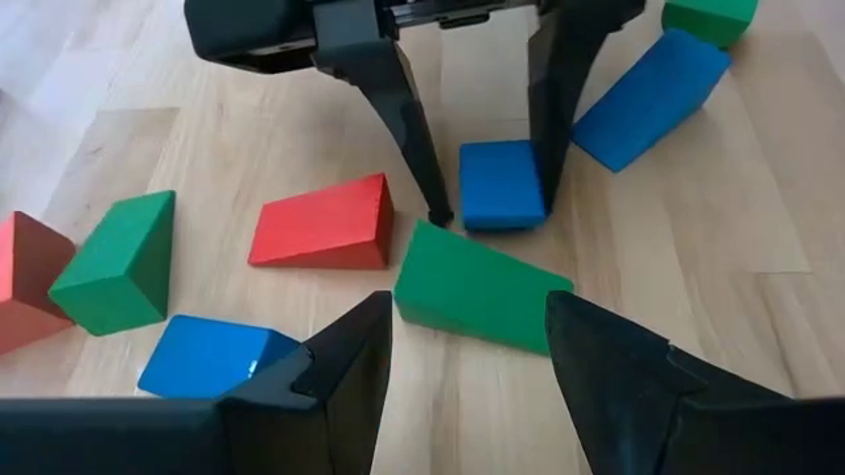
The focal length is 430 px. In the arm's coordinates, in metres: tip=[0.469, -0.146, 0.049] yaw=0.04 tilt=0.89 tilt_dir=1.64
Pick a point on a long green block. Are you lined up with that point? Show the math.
Long green block: at (470, 292)
Spot straight below the gripper: (460, 367)
Error right in the picture ≈ 0.004 m
Error up in the picture ≈ 0.022 m
Picture right, in the arm's axes = (cos(yaw), sin(yaw)) = (cos(0.04), sin(0.04)) = (0.999, 0.040)
Picture up, in the arm's axes = (-sin(yaw), cos(yaw)) = (-0.040, 0.999)
Move = error right × picture right + error up × picture up = 0.004 × (0.999, 0.040) + 0.022 × (-0.040, 0.999) = (0.003, 0.022) m
Target = tip + move = (0.469, -0.146) + (0.003, 0.022) = (0.472, -0.124) m
Length of the move = √(0.003² + 0.022²) = 0.022 m
Lined up (within 0.02 m)? 0.022 ≥ 0.02, so no
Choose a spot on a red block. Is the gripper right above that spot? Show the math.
Red block: at (324, 228)
Spot straight below the gripper: (460, 367)
Error right in the picture ≈ -0.050 m
Error up in the picture ≈ 0.048 m
Picture right, in the arm's axes = (cos(yaw), sin(yaw)) = (cos(0.04), sin(0.04)) = (0.999, 0.040)
Picture up, in the arm's axes = (-sin(yaw), cos(yaw)) = (-0.040, 0.999)
Move = error right × picture right + error up × picture up = -0.050 × (0.999, 0.040) + 0.048 × (-0.040, 0.999) = (-0.052, 0.046) m
Target = tip + move = (0.469, -0.146) + (-0.052, 0.046) = (0.417, -0.100) m
Length of the move = √((-0.052)² + 0.046²) = 0.069 m
Lined up (within 0.02 m)? 0.069 ≥ 0.02, so no
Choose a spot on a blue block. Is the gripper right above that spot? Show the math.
Blue block: at (662, 91)
Spot straight below the gripper: (460, 367)
Error right in the picture ≈ 0.091 m
Error up in the picture ≈ 0.109 m
Picture right, in the arm's axes = (cos(yaw), sin(yaw)) = (cos(0.04), sin(0.04)) = (0.999, 0.040)
Picture up, in the arm's axes = (-sin(yaw), cos(yaw)) = (-0.040, 0.999)
Move = error right × picture right + error up × picture up = 0.091 × (0.999, 0.040) + 0.109 × (-0.040, 0.999) = (0.087, 0.113) m
Target = tip + move = (0.469, -0.146) + (0.087, 0.113) = (0.556, -0.033) m
Length of the move = √(0.087² + 0.113²) = 0.143 m
Lined up (within 0.02 m)? 0.143 ≥ 0.02, so no
